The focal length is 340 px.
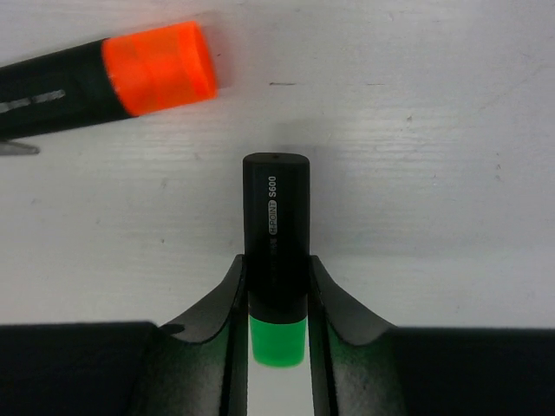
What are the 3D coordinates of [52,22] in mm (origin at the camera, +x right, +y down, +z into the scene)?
(-85, -70, 124)

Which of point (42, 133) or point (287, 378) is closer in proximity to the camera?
point (42, 133)

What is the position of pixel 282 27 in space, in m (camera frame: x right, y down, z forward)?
(-0.001, -0.067, 0.121)

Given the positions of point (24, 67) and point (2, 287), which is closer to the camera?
point (24, 67)

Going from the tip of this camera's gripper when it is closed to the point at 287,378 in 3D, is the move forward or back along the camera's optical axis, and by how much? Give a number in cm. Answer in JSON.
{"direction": "forward", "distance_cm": 6.4}

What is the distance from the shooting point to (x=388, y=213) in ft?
0.51

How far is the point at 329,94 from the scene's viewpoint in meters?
0.13

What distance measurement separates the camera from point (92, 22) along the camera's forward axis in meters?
0.12

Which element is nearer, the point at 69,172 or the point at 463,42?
the point at 463,42

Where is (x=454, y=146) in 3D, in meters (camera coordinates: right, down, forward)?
(0.070, -0.028, 0.139)

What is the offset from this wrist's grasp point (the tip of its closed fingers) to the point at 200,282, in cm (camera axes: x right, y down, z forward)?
(-4.3, 1.9, 3.0)

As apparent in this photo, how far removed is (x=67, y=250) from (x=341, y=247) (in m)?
0.14

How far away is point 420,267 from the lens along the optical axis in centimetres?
16.8

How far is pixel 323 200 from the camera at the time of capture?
0.15m

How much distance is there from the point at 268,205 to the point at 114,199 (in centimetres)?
8.1

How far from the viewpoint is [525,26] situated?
0.12 m

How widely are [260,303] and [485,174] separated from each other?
4.30 inches

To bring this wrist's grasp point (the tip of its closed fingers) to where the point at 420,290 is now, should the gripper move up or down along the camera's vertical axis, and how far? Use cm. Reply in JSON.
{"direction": "down", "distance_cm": 2.2}

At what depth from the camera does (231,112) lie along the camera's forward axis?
0.14m

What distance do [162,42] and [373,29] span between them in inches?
2.88

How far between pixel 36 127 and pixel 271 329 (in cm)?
12.3

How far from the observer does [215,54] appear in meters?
0.13

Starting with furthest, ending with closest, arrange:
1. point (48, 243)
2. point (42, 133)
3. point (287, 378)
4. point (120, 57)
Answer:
point (287, 378) → point (48, 243) → point (42, 133) → point (120, 57)

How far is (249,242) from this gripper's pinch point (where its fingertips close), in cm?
2.2

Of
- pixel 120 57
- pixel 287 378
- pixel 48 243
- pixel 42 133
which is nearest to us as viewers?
pixel 120 57

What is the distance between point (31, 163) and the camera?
0.495 feet
